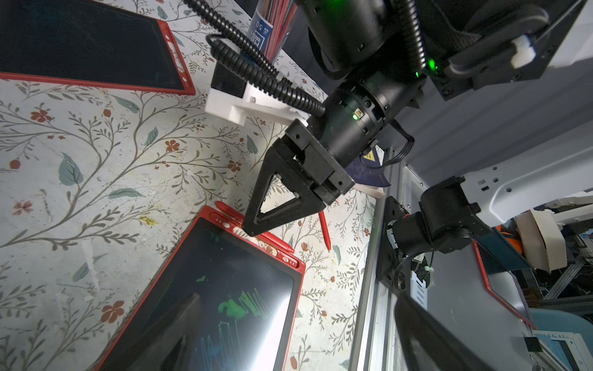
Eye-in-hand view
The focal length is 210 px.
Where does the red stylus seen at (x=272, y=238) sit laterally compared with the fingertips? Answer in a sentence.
The lateral shift required before the jaws line up with the red stylus seen at (x=272, y=238) is 2.9 cm to the left.
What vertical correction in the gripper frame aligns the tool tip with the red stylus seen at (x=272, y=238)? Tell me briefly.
Shift 8.7 cm down.
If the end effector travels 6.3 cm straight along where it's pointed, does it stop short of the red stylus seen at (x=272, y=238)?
Yes.
